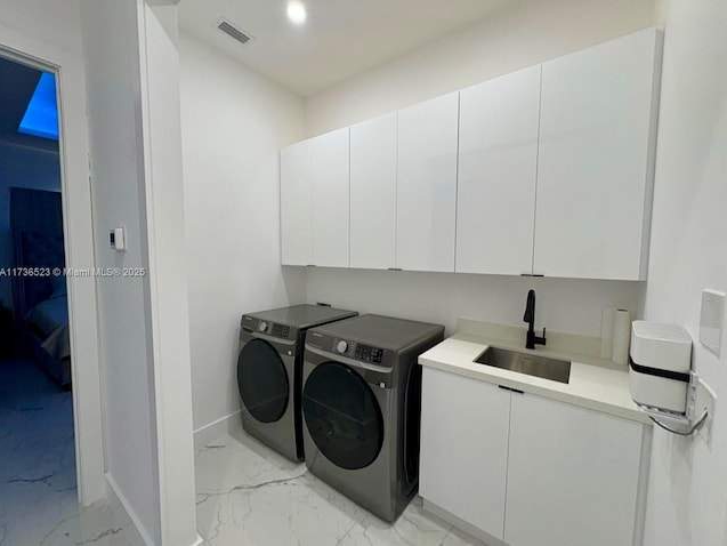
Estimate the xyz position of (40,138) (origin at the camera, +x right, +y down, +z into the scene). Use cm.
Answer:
(-214, -89, 197)

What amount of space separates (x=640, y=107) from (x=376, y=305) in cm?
181

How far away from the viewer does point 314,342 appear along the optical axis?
1749 millimetres

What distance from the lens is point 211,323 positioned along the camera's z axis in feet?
7.07

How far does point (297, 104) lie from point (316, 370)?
230 cm

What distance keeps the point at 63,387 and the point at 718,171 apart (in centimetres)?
384

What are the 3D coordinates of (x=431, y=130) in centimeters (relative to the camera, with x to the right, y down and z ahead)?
(39, -82, 170)

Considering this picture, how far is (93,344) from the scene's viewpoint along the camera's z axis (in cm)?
161

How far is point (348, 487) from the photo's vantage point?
1.68 meters

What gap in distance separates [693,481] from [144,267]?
1722mm

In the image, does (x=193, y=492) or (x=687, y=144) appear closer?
(x=687, y=144)

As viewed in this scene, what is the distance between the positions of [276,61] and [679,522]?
9.71ft

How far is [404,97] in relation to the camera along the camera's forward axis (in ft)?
6.98

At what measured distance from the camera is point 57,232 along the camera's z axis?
1.64 metres

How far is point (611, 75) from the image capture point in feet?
4.02

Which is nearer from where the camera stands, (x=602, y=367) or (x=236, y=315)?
(x=602, y=367)

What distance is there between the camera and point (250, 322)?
2.15 m

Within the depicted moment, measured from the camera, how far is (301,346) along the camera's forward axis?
6.25 feet

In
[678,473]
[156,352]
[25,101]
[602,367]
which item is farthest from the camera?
[25,101]

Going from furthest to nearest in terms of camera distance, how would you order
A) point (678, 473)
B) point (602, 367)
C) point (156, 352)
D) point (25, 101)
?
point (25, 101), point (602, 367), point (156, 352), point (678, 473)

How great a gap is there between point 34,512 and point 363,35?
329 centimetres

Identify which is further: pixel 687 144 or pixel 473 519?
pixel 473 519

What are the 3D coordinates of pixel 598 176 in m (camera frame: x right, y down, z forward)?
(1.00, -0.41, 1.26)
